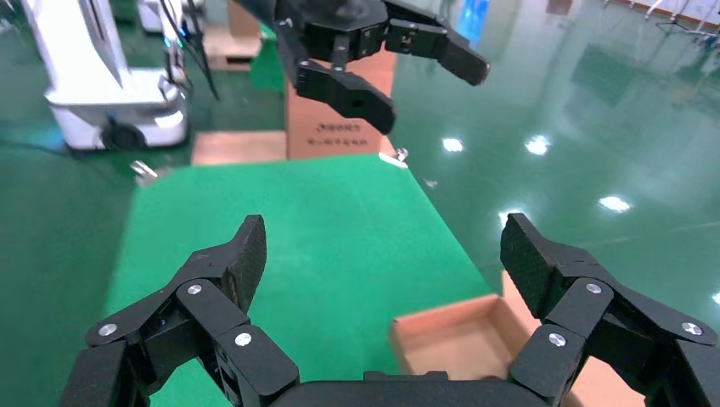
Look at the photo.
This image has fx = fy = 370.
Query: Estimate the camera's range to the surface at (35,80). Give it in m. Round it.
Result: 2.41
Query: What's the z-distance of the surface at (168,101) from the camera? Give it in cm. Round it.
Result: 183
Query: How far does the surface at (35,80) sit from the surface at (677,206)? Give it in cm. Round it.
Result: 394
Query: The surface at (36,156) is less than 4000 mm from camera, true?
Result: yes
